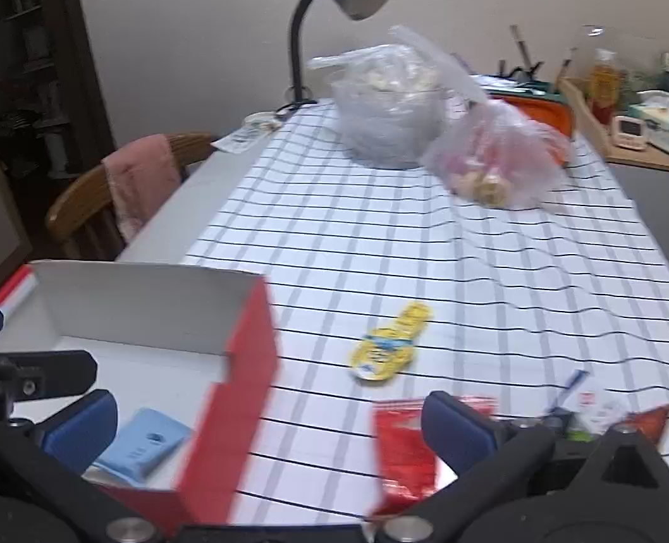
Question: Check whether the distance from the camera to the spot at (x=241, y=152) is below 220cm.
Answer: yes

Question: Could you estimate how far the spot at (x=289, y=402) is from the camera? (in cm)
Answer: 41.1cm

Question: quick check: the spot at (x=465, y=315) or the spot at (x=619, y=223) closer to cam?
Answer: the spot at (x=465, y=315)

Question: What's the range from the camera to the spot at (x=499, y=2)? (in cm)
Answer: 92.0cm

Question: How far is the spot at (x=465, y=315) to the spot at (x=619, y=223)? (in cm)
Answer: 35.5cm

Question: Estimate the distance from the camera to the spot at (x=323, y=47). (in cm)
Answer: 105.2cm

